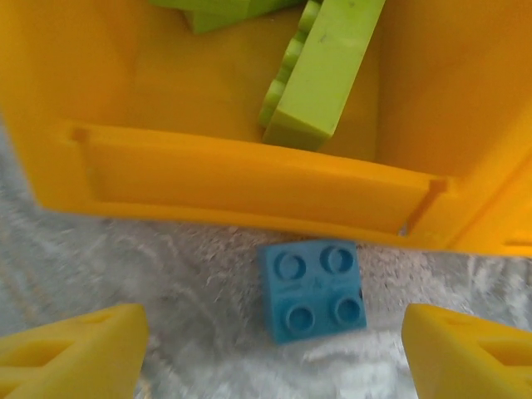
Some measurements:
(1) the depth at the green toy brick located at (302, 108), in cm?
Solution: about 9.9 cm
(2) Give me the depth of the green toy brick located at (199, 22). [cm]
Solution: about 11.7 cm
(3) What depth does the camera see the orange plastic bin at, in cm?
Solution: about 10.3 cm
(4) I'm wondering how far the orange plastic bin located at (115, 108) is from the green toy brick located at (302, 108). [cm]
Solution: about 6.0 cm
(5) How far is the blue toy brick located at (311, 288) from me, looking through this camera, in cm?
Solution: about 10.6 cm
